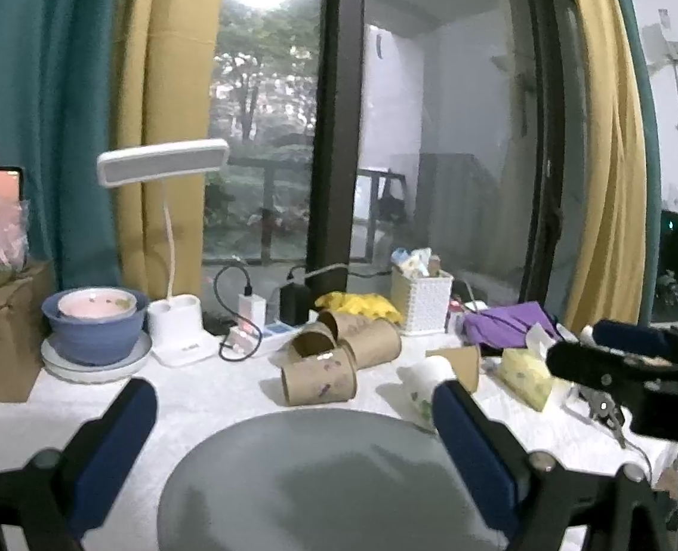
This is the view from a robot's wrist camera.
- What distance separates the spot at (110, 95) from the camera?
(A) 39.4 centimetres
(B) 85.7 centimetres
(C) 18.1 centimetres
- (A)
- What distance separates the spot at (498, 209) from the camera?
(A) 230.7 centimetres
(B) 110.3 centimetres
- (B)
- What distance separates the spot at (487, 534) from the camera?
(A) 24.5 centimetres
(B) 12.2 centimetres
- (A)
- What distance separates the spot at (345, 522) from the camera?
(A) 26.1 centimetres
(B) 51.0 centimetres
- (A)
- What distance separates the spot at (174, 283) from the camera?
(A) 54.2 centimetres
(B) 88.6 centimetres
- (A)
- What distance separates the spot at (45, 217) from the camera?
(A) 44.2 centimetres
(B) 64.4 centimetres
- (A)
